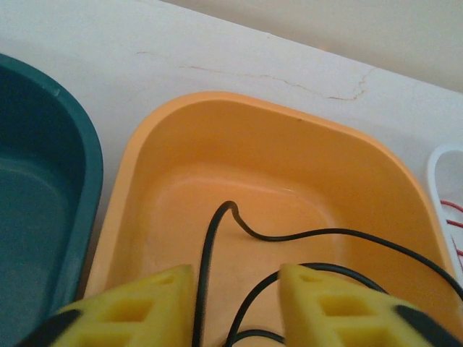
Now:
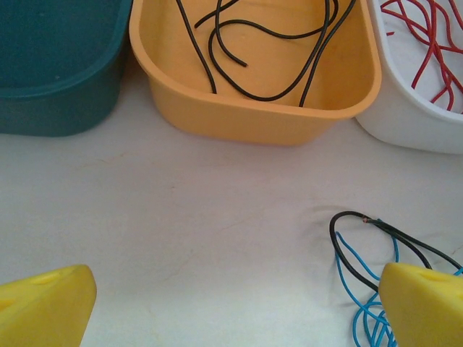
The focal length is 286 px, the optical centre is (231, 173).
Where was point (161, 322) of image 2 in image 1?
out of view
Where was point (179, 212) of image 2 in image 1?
out of view
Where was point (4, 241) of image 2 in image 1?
out of view
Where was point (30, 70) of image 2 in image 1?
out of view
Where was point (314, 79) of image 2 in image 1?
out of view
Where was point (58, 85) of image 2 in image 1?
out of view
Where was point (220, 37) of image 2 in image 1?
out of view
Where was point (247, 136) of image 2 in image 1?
out of view
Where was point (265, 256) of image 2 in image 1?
out of view
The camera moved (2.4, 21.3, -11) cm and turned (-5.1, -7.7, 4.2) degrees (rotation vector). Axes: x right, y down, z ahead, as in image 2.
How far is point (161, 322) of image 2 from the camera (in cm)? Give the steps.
In image 1: out of view, so can't triangulate
Estimated depth: about 16.6 cm
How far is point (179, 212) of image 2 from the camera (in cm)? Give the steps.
In image 1: out of view, so can't triangulate
Estimated depth: about 19.2 cm
